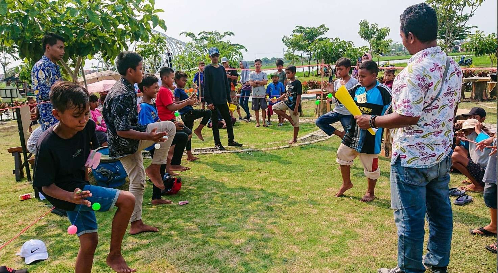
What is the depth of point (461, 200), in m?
4.316
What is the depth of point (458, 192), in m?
4.578
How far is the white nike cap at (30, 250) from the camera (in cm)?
334.2
